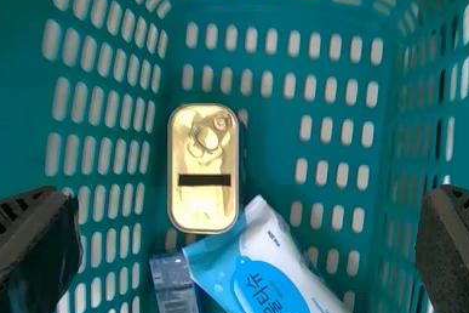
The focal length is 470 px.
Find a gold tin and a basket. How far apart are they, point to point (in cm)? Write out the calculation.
Gold tin: pixel (205, 169), depth ≈ 37.6 cm
Basket: pixel (306, 9), depth ≈ 41.2 cm
Offset across the image ≈ 16.1 cm
Depth offset = 41.2 − 37.6 = 3.6 cm
Straight-line distance = √(offset across the image² + depth offset²) = √(16.1² + 3.6²) = 16.5 cm
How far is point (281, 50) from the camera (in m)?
0.418
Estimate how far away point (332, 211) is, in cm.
41.6
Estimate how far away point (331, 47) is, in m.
0.416
